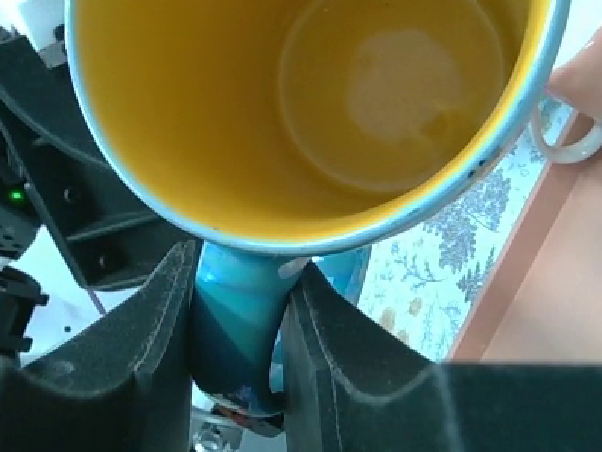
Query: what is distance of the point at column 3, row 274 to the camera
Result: 21.4 in
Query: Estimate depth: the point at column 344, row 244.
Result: 3.3 in
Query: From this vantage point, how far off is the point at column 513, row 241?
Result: 16.6 in
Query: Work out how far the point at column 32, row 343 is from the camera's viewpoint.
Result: 21.8 in
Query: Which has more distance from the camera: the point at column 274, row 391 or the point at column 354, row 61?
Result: The point at column 354, row 61
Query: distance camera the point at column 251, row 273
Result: 4.2 in
